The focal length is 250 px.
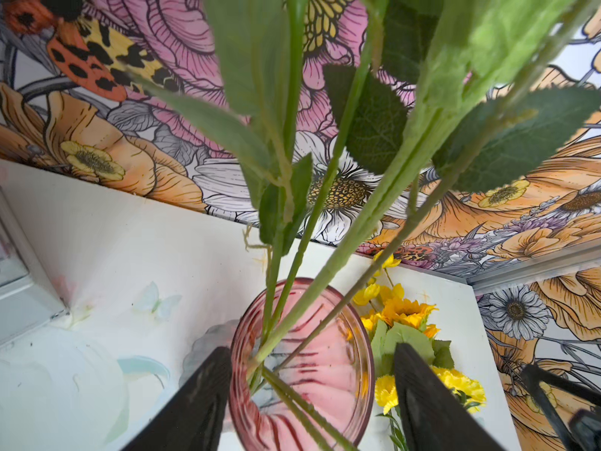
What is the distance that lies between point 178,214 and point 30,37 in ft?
0.70

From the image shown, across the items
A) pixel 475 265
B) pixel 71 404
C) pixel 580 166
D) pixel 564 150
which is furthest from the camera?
pixel 475 265

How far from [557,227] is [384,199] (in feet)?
1.81

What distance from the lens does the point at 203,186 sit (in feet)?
1.14

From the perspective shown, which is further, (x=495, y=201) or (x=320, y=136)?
(x=495, y=201)

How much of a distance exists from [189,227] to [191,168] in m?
0.09

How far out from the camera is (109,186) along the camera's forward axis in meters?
0.35

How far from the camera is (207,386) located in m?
0.08

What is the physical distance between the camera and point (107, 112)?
0.822 feet

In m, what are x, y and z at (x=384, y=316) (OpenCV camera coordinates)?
(0.129, 0.129, 0.381)

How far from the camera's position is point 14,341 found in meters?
0.26

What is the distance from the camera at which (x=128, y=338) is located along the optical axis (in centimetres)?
29.5

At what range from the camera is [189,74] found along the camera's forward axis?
21.6 centimetres

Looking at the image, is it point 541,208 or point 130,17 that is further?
point 541,208

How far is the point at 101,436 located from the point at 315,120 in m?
0.35

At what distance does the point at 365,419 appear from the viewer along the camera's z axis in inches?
5.99

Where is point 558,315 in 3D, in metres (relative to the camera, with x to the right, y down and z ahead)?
(0.570, 0.185, 0.529)
